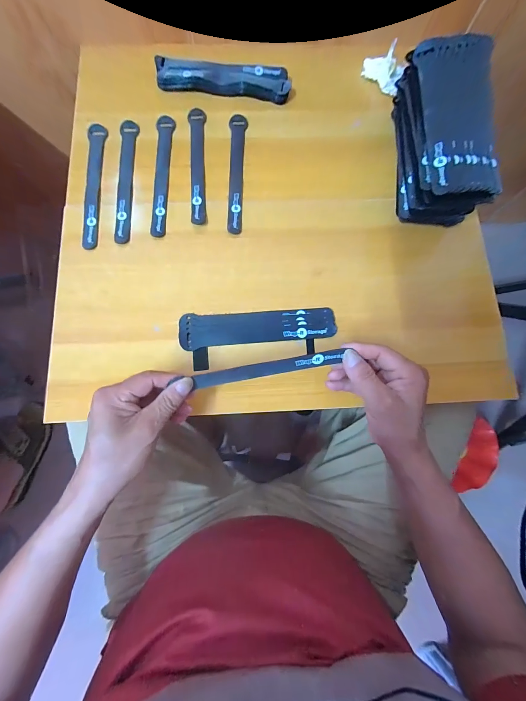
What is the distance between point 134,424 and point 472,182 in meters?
0.433

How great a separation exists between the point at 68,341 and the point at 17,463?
0.667 metres

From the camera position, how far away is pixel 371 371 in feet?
0.931

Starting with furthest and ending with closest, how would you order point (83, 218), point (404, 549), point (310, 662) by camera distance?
1. point (83, 218)
2. point (404, 549)
3. point (310, 662)

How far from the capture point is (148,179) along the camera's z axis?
0.412 meters

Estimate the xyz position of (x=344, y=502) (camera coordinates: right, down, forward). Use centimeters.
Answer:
(12.0, 22.5, 41.8)

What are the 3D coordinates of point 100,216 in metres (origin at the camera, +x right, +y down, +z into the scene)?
(-0.228, -0.188, 0.397)

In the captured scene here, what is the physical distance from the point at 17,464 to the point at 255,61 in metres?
1.051

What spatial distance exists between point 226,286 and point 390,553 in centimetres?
40.2

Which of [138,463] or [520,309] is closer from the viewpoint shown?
[138,463]

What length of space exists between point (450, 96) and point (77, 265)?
1.666ft

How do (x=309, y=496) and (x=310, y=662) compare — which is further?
(x=309, y=496)

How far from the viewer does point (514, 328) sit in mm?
940

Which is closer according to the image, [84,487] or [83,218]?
[84,487]

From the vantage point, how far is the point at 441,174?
1.049ft

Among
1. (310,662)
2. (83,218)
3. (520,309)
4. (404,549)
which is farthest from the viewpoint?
(520,309)

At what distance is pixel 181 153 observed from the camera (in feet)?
1.385

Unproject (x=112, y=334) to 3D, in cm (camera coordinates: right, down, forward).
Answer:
(-19.3, -2.1, 36.3)

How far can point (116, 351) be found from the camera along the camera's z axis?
360mm

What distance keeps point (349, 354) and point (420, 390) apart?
7.4 cm

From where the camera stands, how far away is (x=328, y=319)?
37.4 centimetres

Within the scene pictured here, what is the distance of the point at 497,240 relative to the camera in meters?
1.004

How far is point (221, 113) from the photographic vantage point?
433 millimetres
